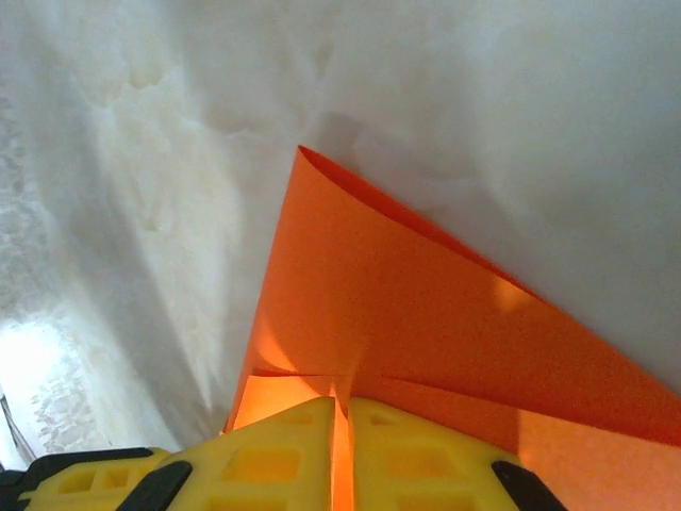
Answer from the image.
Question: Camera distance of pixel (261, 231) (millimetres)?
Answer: 102 millimetres

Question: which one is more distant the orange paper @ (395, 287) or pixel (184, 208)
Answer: pixel (184, 208)

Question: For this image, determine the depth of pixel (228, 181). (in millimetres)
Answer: 105 millimetres

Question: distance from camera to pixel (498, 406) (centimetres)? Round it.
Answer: 7 centimetres

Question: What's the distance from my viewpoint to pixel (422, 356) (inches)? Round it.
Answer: 3 inches

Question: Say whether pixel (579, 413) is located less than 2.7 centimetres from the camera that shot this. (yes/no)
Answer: no

